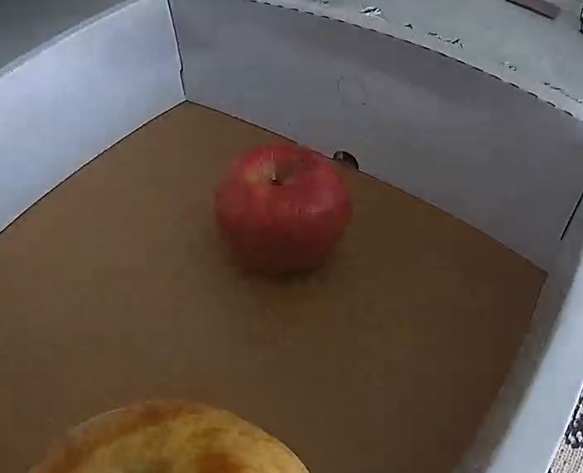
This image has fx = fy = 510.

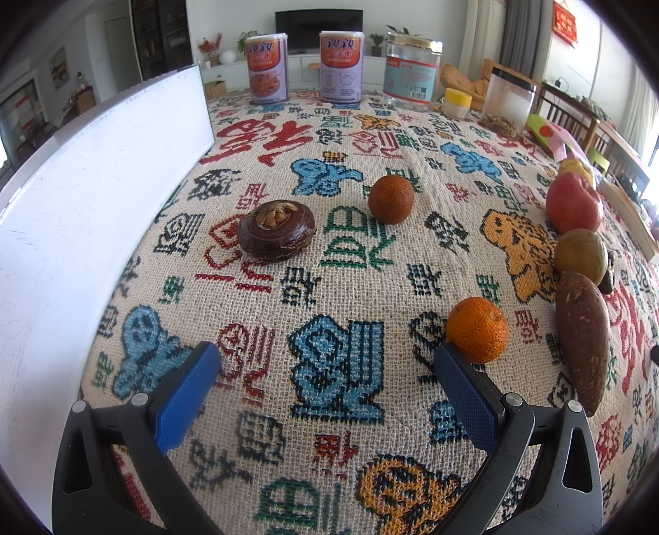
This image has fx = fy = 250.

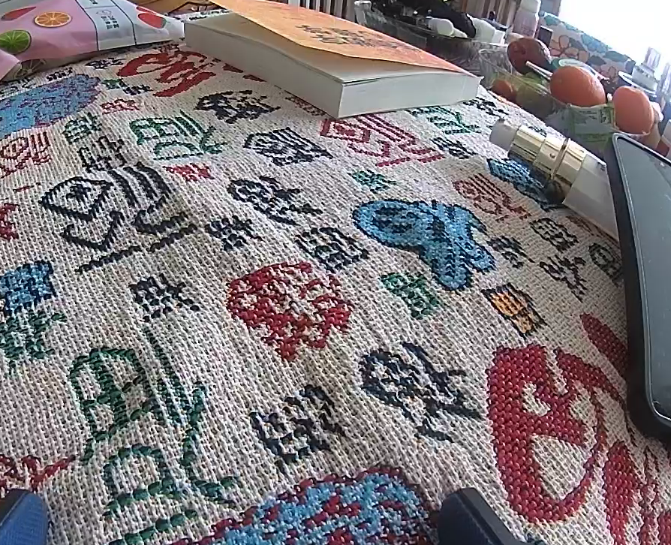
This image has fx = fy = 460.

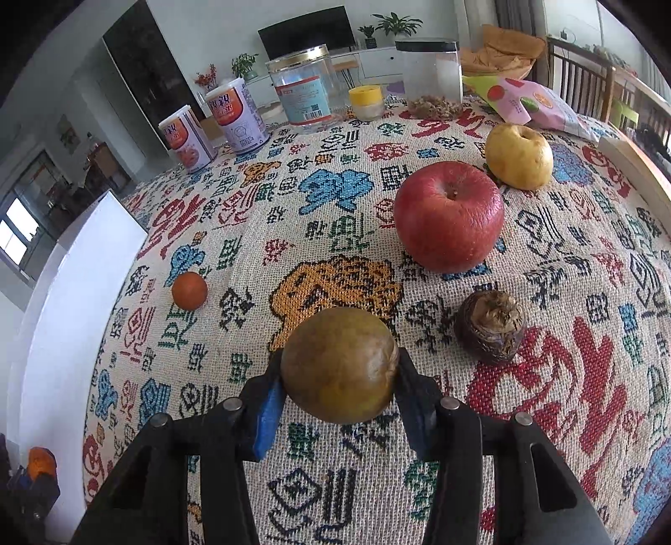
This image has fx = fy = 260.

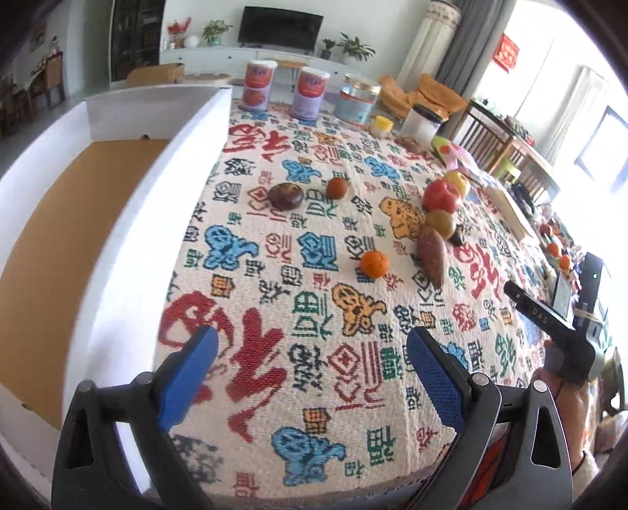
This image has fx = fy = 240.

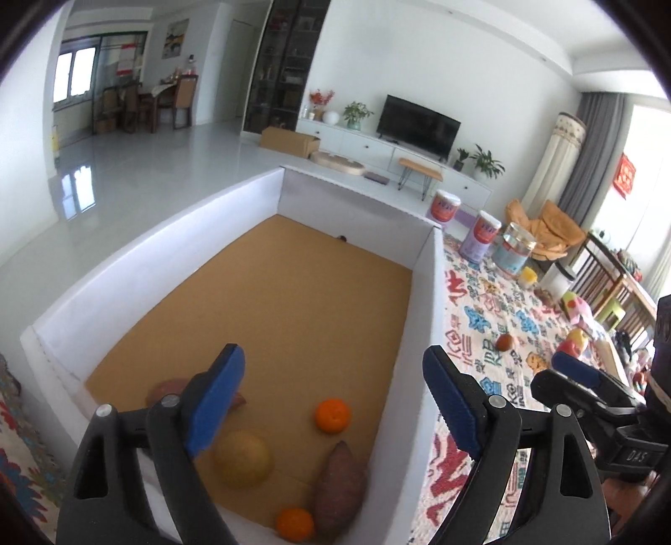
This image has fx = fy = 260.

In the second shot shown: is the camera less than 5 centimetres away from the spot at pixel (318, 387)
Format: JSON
{"answer": false}
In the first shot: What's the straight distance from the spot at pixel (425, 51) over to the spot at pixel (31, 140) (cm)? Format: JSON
{"answer_cm": 22.7}
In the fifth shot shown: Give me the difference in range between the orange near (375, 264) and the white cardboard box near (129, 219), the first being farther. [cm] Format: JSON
{"answer_cm": 13.9}
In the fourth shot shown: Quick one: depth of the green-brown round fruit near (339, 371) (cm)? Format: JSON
{"answer_cm": 8.3}
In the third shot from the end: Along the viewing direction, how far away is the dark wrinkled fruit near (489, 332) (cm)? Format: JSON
{"answer_cm": 10.3}
